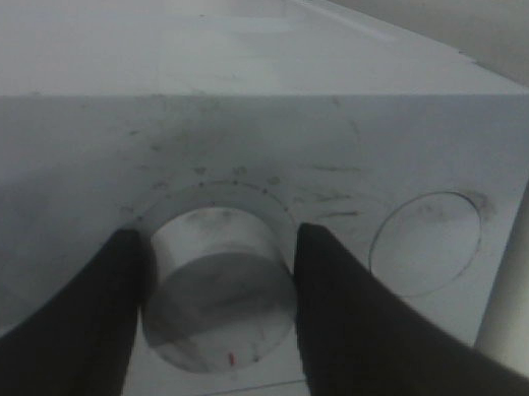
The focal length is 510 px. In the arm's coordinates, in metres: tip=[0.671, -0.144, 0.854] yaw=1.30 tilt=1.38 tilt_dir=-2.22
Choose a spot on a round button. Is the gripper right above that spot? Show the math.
Round button: at (425, 244)
Going straight down, the gripper lands at: (215, 264)
Error right in the picture ≈ -0.009 m (measured parallel to the ground, though from here the point appears right of the landing spot)
Error up in the picture ≈ 0.000 m
Picture right, in the arm's axes = (cos(yaw), sin(yaw)) = (cos(1.30), sin(1.30)) = (0.267, 0.964)
Picture up, in the arm's axes = (-sin(yaw), cos(yaw)) = (-0.964, 0.267)
Move = error right × picture right + error up × picture up = -0.009 × (0.267, 0.964) + 0.000 × (-0.964, 0.267) = (-0.002, -0.009) m
Target = tip + move = (0.671, -0.144) + (-0.002, -0.009) = (0.669, -0.153) m
Length of the move = √((-0.002)² + (-0.009)²) = 0.009 m
Lined up (within 0.02 m)? 0.009 < 0.02, so yes
